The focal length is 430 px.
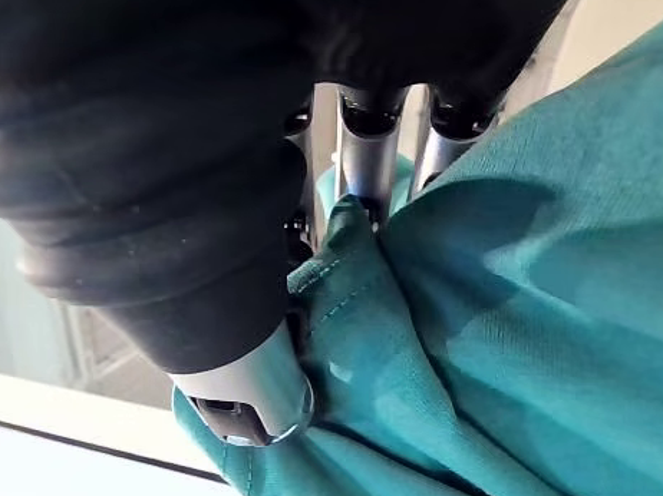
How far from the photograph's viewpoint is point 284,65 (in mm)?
63

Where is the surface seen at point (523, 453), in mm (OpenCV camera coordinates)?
(38, 41, 85)

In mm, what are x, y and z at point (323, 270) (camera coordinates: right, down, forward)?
(-2, 5, 92)

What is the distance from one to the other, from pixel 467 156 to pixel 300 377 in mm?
53

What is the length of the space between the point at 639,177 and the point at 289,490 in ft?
0.31

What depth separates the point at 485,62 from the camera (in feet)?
0.26

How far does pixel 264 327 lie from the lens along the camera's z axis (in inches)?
2.90

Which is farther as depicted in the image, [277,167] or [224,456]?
[224,456]

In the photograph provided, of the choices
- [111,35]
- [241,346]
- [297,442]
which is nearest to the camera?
[111,35]

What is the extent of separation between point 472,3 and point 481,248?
4.0 centimetres

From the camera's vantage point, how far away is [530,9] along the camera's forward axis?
68 mm

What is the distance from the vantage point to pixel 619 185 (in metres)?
0.07

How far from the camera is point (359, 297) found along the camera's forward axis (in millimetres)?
87

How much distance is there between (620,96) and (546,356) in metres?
0.04

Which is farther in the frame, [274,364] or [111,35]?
[274,364]

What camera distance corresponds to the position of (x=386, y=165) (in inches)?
5.23

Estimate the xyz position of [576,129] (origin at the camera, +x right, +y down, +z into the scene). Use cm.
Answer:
(3.8, -1.8, 7.2)

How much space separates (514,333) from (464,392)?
0.052 ft

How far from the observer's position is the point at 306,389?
0.09 m

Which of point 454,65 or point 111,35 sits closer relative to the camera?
point 111,35

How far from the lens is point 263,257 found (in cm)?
6.9

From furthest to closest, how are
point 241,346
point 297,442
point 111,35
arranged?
point 297,442 → point 241,346 → point 111,35

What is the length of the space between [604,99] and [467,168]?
23mm
